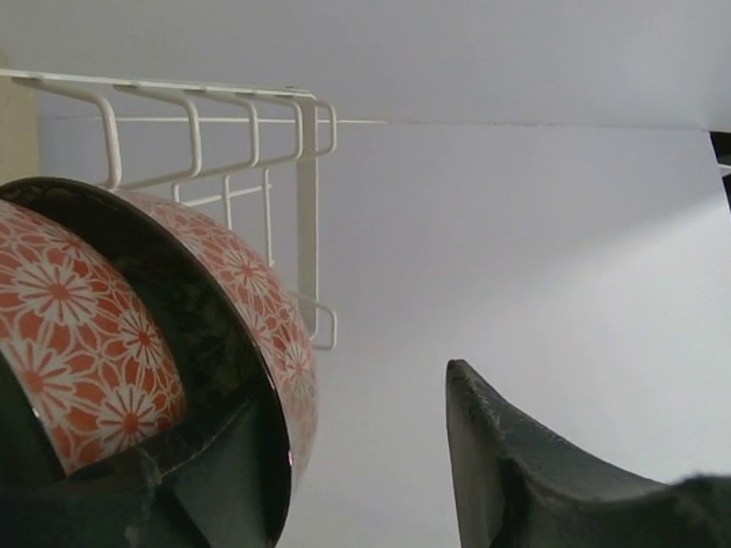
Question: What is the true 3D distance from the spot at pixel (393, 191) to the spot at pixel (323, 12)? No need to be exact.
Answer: approx 0.25 m

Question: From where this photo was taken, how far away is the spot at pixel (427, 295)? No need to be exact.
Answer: It's 0.64 m away.

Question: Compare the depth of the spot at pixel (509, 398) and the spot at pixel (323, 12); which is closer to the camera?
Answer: I'd say the spot at pixel (323, 12).

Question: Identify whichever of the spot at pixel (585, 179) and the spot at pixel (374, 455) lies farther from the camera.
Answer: Farther: the spot at pixel (585, 179)

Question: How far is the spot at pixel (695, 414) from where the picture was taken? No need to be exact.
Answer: The depth is 0.75 m.

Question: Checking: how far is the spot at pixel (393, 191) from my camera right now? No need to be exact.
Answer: It's roughly 0.64 m from the lens.

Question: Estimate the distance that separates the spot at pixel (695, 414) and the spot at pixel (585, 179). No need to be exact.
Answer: Close to 0.39 m.

